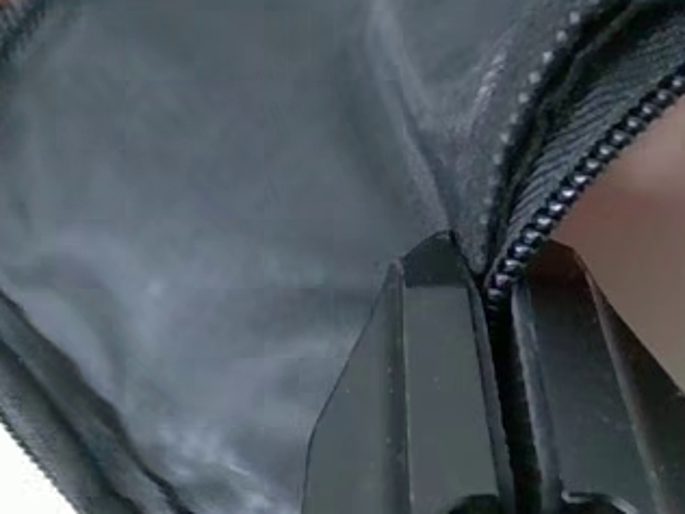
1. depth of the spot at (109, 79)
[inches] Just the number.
5.9
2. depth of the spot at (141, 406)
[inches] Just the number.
5.1
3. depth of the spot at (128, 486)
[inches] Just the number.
4.8
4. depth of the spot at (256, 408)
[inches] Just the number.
4.6
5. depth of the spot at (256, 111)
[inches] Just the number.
5.1
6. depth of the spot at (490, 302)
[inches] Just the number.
3.0
